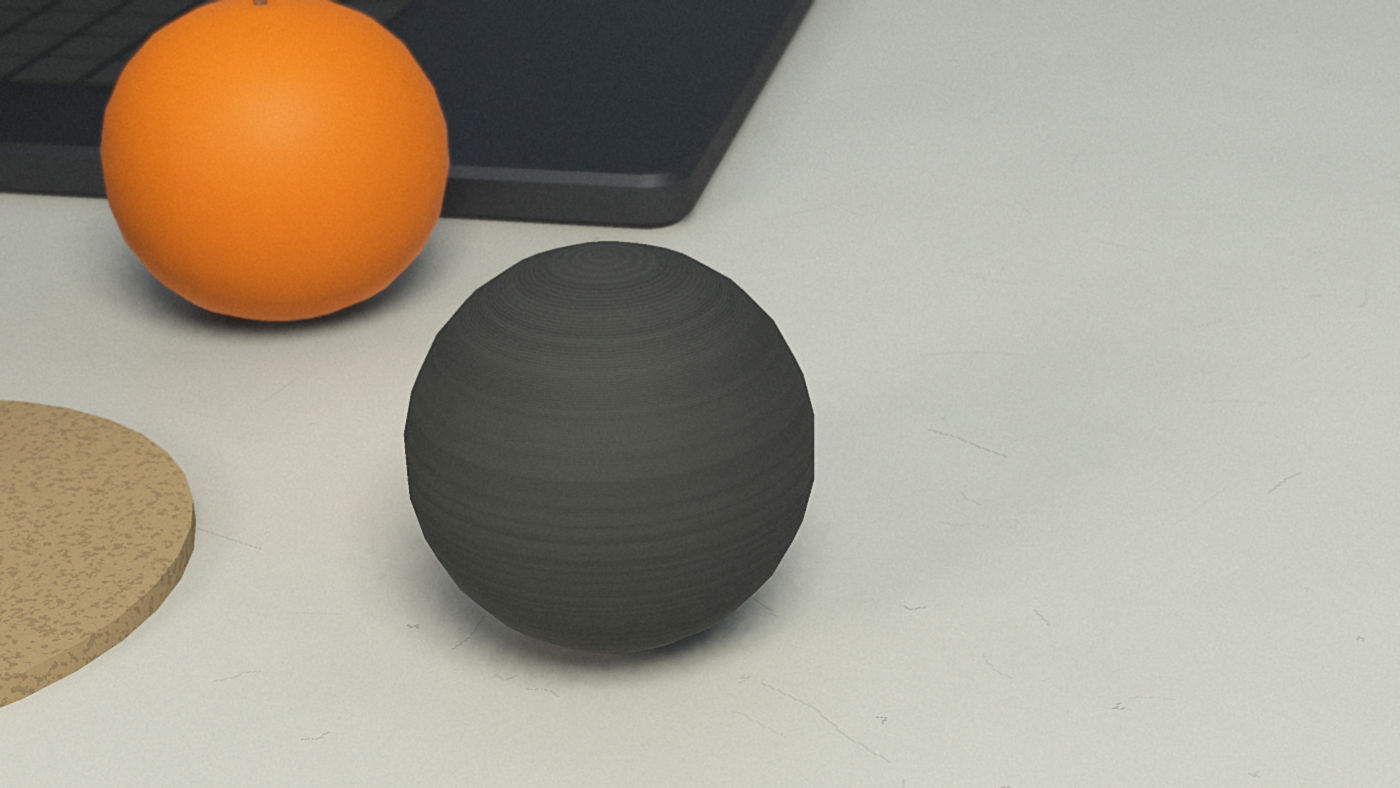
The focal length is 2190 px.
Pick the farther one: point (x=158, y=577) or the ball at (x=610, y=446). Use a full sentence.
Of point (x=158, y=577) and the ball at (x=610, y=446), the more remote from the camera is point (x=158, y=577).
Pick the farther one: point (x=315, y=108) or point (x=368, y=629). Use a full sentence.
Of point (x=315, y=108) and point (x=368, y=629), the more remote from the camera is point (x=315, y=108).
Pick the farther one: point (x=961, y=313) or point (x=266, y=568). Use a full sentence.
Of point (x=961, y=313) and point (x=266, y=568), the more remote from the camera is point (x=961, y=313).
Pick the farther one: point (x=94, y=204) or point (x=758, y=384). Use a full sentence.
Of point (x=94, y=204) and point (x=758, y=384), the more remote from the camera is point (x=94, y=204).
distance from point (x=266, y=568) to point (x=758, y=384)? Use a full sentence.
Measured point to point, point (x=266, y=568) and point (x=758, y=384) are 9.1cm apart.
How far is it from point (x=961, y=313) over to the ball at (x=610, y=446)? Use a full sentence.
The actual distance between point (x=961, y=313) and the ball at (x=610, y=446) is close to 15.2cm.
